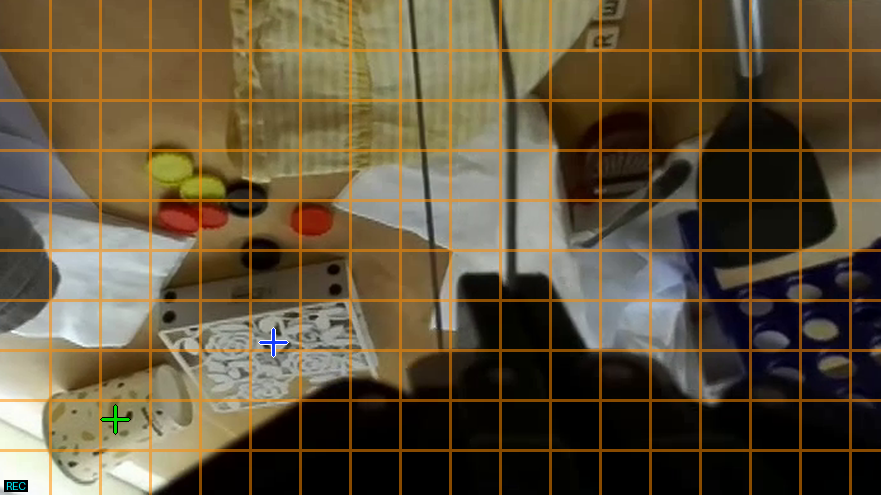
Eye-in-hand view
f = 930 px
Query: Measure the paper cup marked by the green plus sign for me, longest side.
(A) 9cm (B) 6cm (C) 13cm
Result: C
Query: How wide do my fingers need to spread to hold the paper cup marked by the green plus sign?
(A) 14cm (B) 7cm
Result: B
